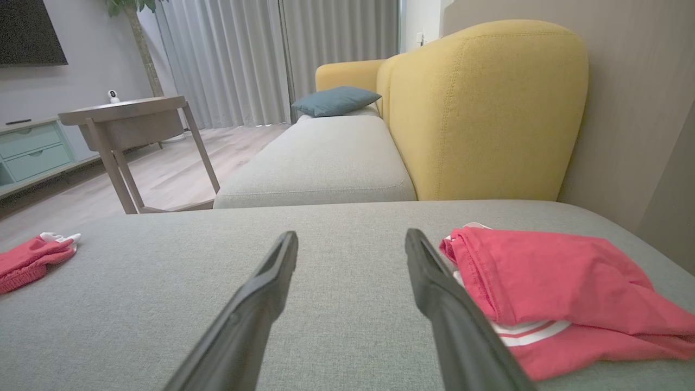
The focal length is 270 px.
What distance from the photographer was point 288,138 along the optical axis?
1146 mm

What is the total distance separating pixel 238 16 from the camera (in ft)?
10.530

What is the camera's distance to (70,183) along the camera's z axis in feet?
6.757

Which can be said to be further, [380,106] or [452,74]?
[380,106]

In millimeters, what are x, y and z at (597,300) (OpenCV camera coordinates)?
(228, 76, 235)

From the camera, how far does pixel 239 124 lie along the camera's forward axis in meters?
3.854

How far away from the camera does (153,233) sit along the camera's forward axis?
1.536ft

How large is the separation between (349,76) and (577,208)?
8.636ft

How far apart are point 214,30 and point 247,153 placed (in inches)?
83.55

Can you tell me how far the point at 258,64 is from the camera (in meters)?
3.465

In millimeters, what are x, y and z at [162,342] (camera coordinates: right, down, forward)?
(-188, 127, 266)

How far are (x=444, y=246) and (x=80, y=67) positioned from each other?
3536 mm

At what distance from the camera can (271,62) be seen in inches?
135.54

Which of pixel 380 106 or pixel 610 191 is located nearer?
pixel 610 191

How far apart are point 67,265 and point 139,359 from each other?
0.937ft

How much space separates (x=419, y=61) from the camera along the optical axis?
0.777 metres

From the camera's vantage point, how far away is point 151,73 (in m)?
2.922

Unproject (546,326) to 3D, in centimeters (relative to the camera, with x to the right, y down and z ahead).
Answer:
(18.4, 10.1, 24.2)

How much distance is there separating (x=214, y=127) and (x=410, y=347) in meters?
4.408

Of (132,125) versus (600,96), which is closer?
(600,96)

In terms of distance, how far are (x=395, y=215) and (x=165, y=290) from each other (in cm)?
34.8

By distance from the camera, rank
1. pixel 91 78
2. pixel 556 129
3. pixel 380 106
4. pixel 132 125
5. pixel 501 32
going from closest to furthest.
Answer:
pixel 501 32 < pixel 556 129 < pixel 132 125 < pixel 380 106 < pixel 91 78

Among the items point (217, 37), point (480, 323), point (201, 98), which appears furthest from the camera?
point (201, 98)
